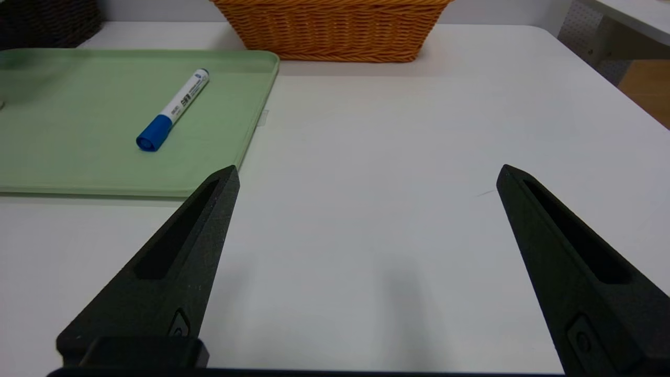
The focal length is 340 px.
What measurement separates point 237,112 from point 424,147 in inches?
7.49

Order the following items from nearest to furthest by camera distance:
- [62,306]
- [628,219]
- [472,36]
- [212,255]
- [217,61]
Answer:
[212,255]
[62,306]
[628,219]
[217,61]
[472,36]

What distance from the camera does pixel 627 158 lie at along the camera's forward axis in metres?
0.294

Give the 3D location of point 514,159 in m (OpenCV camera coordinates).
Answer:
(0.154, -0.027, 0.294)

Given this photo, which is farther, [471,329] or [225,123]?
[225,123]

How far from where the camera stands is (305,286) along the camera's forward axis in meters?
0.207

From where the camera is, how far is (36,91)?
1.259 feet

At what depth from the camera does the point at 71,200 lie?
0.855ft

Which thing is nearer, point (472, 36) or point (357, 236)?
point (357, 236)

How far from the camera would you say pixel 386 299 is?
20.0 cm

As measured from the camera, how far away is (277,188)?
0.887 feet

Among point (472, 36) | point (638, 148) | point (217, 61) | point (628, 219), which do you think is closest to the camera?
point (628, 219)

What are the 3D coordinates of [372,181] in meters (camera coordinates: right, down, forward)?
(0.028, -0.007, 0.275)

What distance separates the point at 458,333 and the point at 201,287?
0.493ft

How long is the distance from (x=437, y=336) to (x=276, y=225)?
0.126 meters

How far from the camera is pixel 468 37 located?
504 mm

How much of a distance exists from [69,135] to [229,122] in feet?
0.493

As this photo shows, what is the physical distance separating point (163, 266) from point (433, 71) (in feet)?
1.340

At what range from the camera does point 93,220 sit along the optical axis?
0.245 m

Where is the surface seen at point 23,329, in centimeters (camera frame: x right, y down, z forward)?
(-17.4, 7.7, 18.7)

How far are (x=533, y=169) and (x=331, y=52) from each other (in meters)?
0.277

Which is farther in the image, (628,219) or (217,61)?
(217,61)

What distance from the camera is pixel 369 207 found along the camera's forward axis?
10.01 inches
